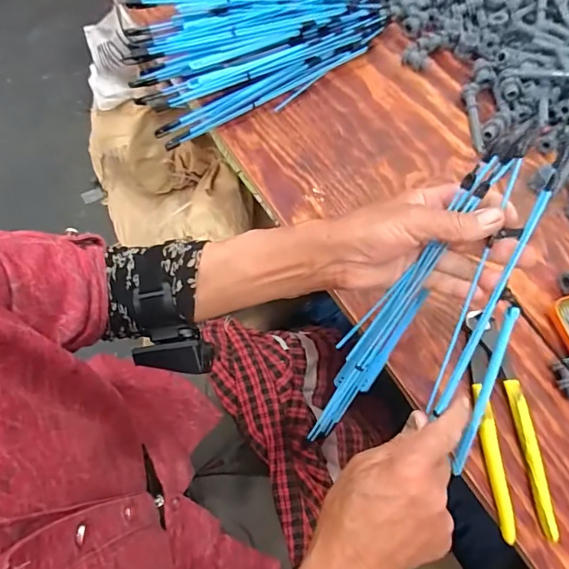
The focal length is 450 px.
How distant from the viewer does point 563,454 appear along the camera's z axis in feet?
1.375

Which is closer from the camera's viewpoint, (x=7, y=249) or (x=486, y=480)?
(x=7, y=249)

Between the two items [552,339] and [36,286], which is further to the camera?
[552,339]

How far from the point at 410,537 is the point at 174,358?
22.5cm

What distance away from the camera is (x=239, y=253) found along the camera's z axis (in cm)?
36.1

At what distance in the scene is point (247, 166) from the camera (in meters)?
0.540

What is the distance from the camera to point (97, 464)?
0.961 ft

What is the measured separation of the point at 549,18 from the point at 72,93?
1.564 metres

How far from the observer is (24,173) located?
1525 millimetres

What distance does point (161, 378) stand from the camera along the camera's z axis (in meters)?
0.591

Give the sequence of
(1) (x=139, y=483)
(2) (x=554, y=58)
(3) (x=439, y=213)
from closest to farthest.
1. (3) (x=439, y=213)
2. (1) (x=139, y=483)
3. (2) (x=554, y=58)

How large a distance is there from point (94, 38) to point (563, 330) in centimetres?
104.2

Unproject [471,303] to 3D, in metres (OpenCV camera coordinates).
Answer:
(0.141, 0.015, 0.345)

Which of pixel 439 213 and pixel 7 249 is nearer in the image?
pixel 7 249

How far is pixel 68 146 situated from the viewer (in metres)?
1.534

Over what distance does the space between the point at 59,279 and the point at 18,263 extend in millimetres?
34

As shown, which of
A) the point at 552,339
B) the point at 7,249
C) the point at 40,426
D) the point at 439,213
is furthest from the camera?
the point at 552,339

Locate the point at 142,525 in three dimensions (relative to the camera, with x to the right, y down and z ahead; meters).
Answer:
(-0.110, 0.186, 0.332)

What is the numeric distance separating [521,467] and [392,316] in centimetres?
18.6

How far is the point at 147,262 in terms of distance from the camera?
1.247ft

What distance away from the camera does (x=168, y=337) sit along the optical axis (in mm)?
385

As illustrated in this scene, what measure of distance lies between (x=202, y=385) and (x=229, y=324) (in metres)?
0.118

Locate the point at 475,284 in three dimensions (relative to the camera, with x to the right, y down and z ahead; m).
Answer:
(0.141, 0.001, 0.340)
